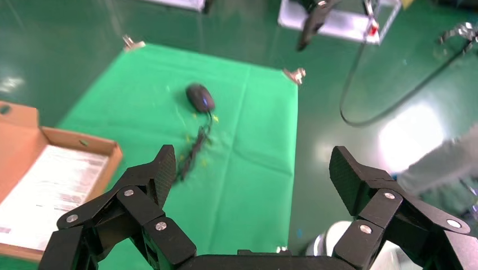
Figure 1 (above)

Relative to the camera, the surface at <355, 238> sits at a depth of 81 mm.
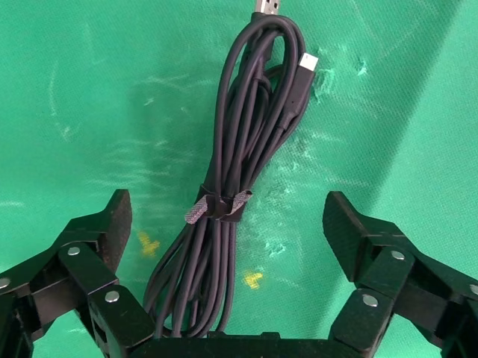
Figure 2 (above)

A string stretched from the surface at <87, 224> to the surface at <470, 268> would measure 214 mm.
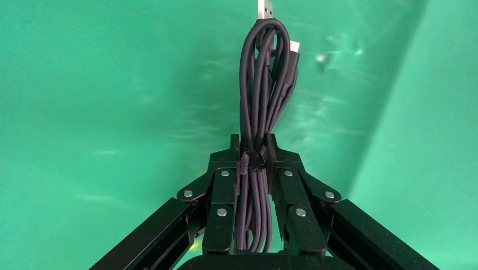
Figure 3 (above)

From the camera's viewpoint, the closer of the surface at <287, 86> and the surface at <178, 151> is the surface at <287, 86>.
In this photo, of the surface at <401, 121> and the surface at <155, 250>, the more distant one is the surface at <401, 121>.
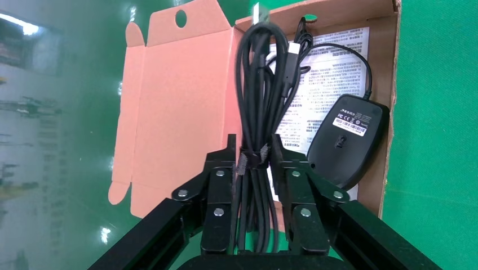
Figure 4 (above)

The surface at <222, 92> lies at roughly 329 mm from the camera.
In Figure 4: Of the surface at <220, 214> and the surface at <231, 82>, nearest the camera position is the surface at <220, 214>.
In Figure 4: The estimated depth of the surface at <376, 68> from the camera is 265 mm.
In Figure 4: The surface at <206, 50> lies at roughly 350 mm from the camera.
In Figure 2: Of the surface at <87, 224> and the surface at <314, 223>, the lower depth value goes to the surface at <87, 224>.
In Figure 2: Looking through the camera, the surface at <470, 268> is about 203 mm away.
